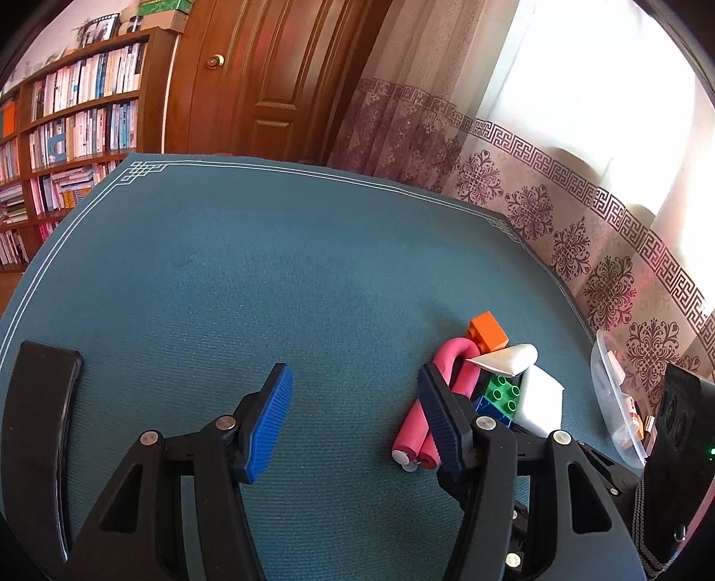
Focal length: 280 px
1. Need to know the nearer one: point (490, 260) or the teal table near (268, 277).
The teal table near (268, 277) is nearer the lens.
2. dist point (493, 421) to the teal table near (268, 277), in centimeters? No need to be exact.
About 19 cm.
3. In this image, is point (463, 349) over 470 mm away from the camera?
Nope.
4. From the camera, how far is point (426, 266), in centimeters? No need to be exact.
I'd say 29 cm.
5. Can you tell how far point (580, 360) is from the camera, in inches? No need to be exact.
Its depth is about 10 in.
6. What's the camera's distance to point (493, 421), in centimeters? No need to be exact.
About 7 cm.
